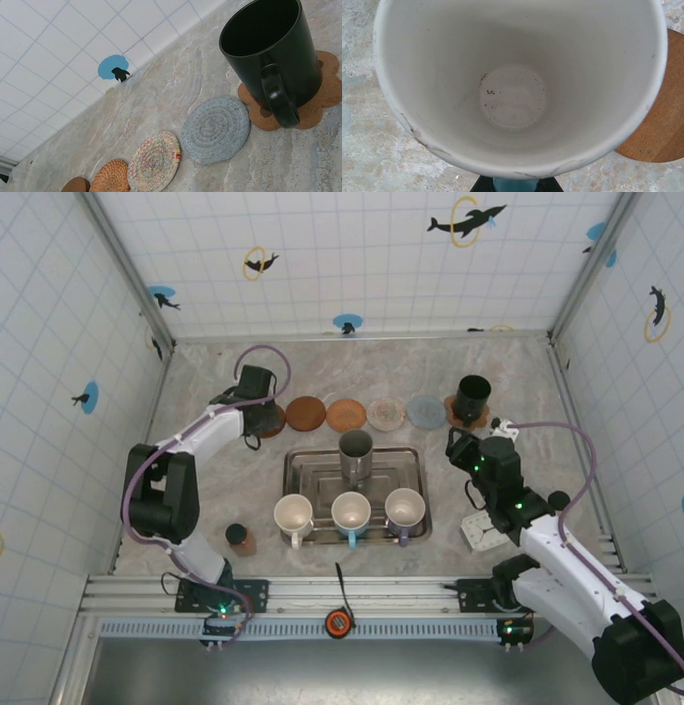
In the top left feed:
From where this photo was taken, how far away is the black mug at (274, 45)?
roughly 192 millimetres

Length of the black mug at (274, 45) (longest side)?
roughly 121 millimetres

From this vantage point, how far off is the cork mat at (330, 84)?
roughly 249 millimetres

